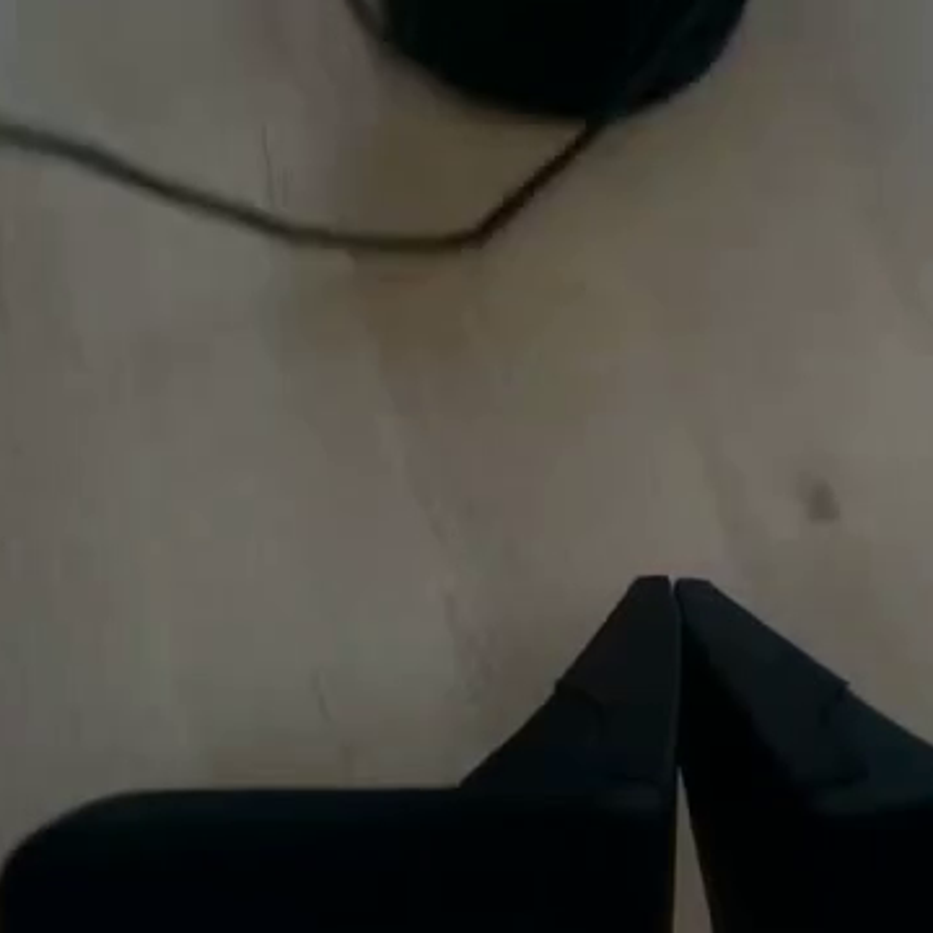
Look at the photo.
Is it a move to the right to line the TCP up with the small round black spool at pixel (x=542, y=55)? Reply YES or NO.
NO
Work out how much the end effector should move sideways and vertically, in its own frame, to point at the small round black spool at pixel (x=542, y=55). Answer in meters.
Left: 0.019 m / up: 0.071 m
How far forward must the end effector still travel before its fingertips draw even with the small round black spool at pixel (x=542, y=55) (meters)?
Roughly 0.056 m
